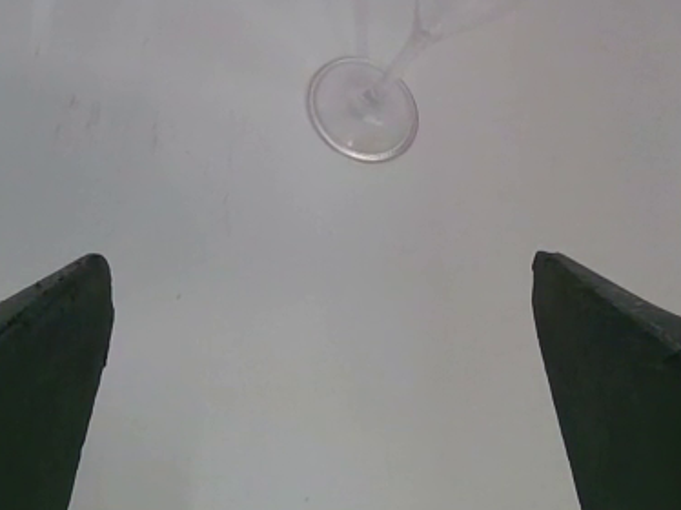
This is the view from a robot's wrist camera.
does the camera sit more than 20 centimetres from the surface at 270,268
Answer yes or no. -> Yes.
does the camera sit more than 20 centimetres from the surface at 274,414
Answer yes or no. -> Yes.
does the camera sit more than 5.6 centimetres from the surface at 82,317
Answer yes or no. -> Yes.
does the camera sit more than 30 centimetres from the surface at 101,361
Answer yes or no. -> No.
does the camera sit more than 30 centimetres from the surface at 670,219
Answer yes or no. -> Yes.
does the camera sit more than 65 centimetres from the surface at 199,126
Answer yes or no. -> No.
